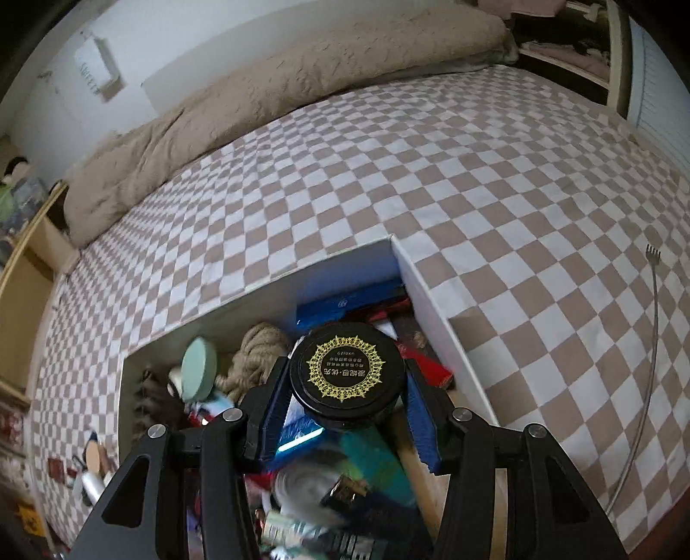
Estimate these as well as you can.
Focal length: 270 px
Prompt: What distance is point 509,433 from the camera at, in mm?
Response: approximately 70 millimetres

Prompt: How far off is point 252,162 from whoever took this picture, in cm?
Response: approximately 54.0 centimetres

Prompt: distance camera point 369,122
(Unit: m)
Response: approximately 0.494 metres

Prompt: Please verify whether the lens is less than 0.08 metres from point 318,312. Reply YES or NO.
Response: NO

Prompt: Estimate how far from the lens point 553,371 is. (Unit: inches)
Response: approximately 6.9 inches

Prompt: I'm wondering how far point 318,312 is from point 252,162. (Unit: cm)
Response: approximately 52.0 centimetres

